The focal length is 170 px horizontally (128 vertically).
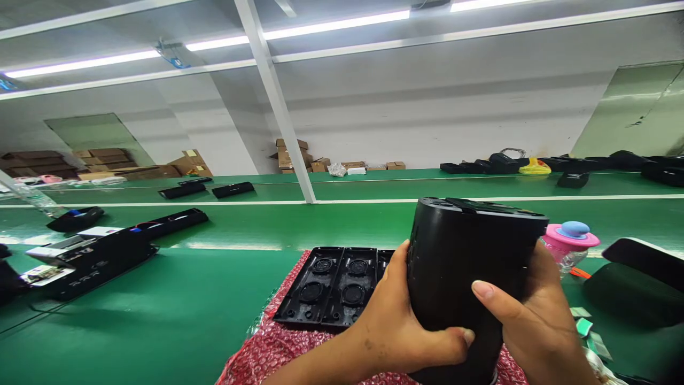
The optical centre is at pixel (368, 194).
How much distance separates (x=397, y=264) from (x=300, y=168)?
30.30 inches

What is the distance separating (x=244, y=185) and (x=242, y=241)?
833 mm

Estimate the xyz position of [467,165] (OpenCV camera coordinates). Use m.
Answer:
(0.795, -0.308, 1.349)

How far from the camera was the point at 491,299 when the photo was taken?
116 mm

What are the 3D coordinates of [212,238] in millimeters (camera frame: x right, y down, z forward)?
(-647, 241, 700)

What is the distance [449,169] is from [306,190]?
1.132 metres

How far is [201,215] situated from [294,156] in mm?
619

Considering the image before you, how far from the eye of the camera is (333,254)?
50.2 cm

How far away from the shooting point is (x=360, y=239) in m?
0.606

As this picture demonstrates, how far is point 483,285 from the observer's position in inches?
4.94

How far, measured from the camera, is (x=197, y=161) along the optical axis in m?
4.026

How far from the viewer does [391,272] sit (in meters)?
0.179

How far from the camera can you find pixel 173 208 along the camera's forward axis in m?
0.848

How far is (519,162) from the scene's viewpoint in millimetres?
1207

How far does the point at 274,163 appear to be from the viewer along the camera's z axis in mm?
3538

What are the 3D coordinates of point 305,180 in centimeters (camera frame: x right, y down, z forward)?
(-31.4, -9.6, 84.9)
